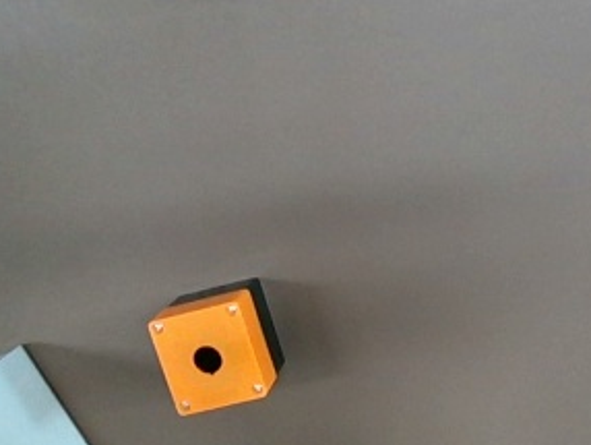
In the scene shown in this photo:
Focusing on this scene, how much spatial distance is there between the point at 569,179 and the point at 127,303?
37.4cm

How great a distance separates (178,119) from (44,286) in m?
0.184

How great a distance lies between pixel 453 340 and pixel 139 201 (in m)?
0.277

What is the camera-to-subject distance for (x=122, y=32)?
64.6 centimetres

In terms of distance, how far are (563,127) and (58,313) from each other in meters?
0.440

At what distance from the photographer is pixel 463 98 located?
0.601 meters

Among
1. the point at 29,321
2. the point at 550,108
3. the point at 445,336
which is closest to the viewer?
the point at 550,108

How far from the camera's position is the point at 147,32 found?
0.642 m

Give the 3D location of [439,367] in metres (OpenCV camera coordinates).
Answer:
(0.119, 0.120, 0.654)

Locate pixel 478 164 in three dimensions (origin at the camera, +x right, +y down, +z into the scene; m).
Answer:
(0.143, -0.045, 0.610)

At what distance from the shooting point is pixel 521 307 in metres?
0.628

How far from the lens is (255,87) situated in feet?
2.079

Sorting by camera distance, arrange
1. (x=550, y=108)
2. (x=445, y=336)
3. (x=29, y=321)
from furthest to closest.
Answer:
(x=29, y=321), (x=445, y=336), (x=550, y=108)

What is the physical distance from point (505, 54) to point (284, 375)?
1.044ft

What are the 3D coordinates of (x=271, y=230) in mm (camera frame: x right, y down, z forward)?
(-16, 6, 657)

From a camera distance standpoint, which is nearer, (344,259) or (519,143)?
(519,143)

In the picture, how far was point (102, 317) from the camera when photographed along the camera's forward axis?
0.704 m

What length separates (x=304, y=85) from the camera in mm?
625

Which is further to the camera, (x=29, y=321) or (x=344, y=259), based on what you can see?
(x=29, y=321)

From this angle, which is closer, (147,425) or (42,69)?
(42,69)

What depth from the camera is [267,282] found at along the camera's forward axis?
2.191 ft

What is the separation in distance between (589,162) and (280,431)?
34.3cm

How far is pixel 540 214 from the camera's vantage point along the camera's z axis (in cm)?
60.8
